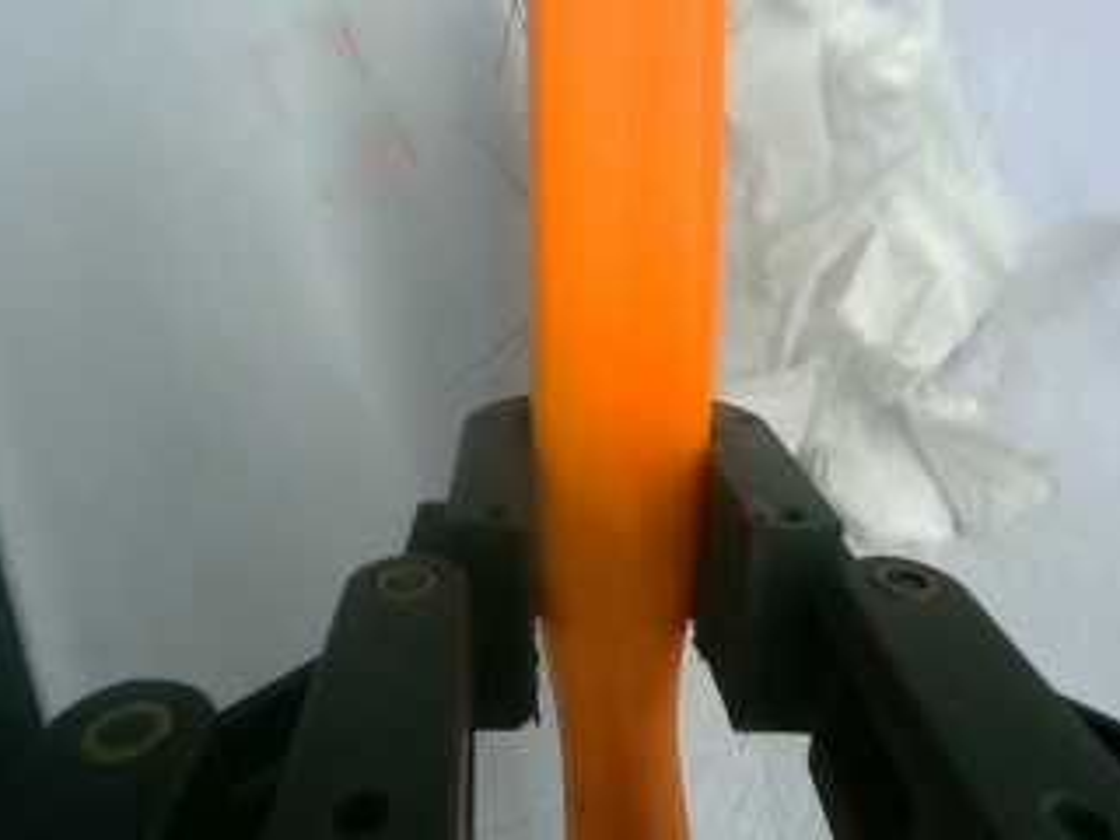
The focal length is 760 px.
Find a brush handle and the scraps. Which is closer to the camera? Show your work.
Brush handle: pixel (624, 264), depth ≈ 8.4 cm
Scraps: pixel (869, 330), depth ≈ 18.1 cm
Comparison: 8.4 < 18.1
Closer to the camera: brush handle
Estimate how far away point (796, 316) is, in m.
0.18
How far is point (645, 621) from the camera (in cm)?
9.3
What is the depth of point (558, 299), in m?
0.09
